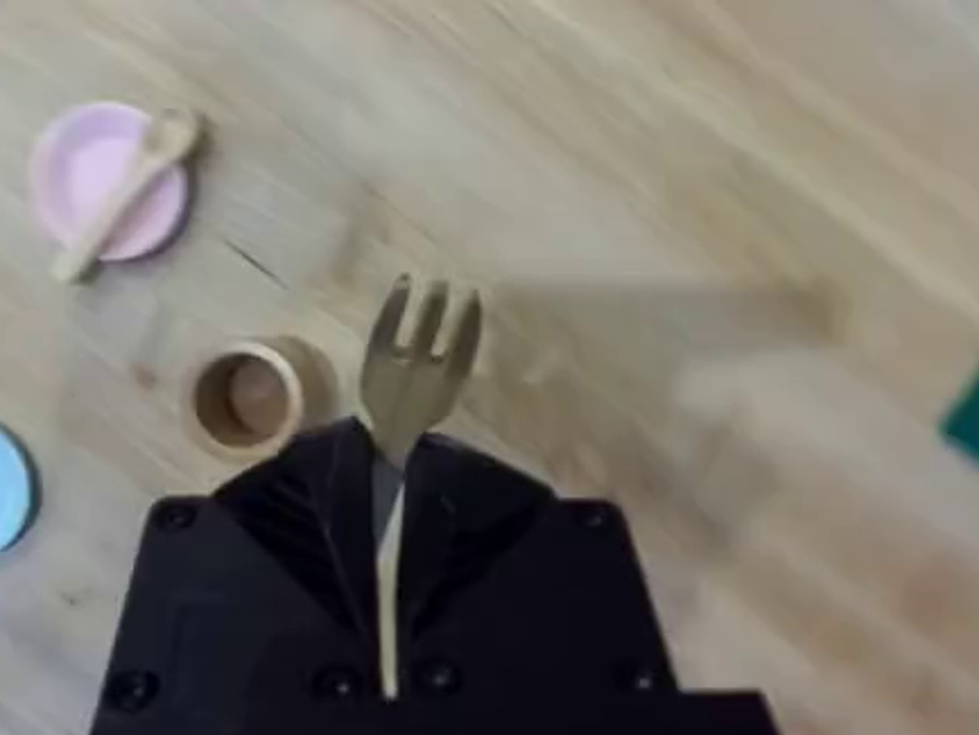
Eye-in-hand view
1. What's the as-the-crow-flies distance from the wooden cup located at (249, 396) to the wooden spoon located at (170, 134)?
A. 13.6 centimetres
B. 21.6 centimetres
A. 13.6 centimetres
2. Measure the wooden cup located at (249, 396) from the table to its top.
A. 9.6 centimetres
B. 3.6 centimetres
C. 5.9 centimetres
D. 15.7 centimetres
C. 5.9 centimetres
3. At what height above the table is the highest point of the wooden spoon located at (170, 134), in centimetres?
1.8 centimetres
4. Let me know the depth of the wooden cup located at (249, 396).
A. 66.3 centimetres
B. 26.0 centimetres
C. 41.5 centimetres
C. 41.5 centimetres
